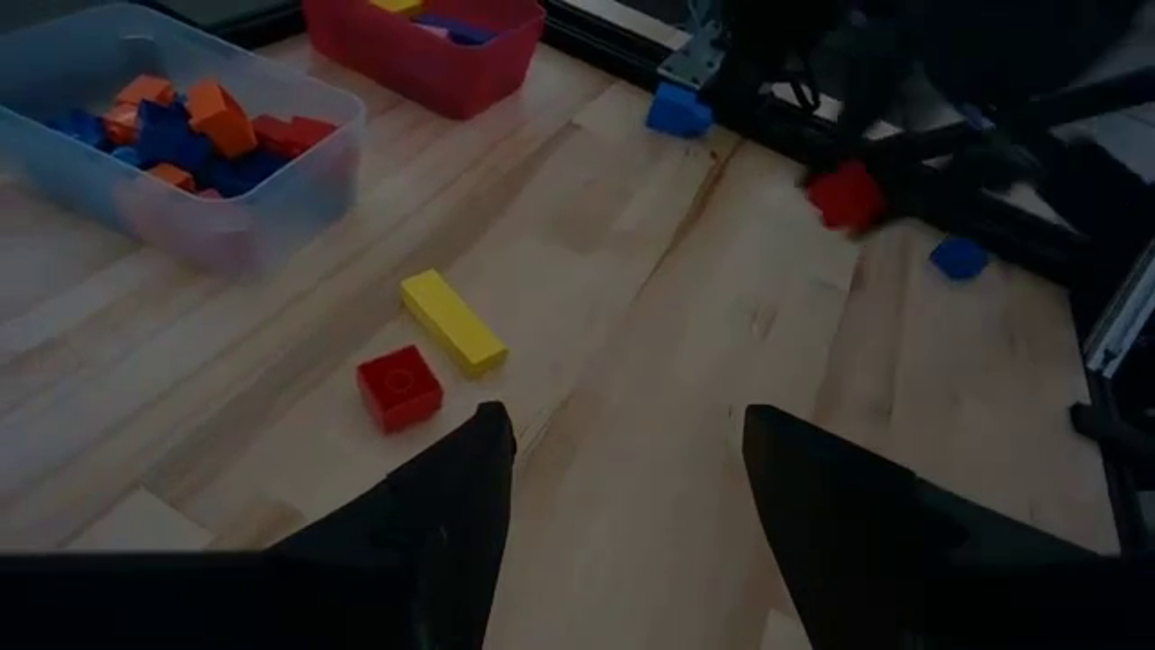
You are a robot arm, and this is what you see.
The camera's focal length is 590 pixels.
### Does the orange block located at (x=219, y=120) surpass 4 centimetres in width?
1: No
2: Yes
1

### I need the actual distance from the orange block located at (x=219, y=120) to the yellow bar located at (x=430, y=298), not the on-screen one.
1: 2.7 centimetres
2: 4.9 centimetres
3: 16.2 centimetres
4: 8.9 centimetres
3

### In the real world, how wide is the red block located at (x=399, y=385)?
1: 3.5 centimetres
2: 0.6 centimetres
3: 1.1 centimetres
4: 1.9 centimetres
1

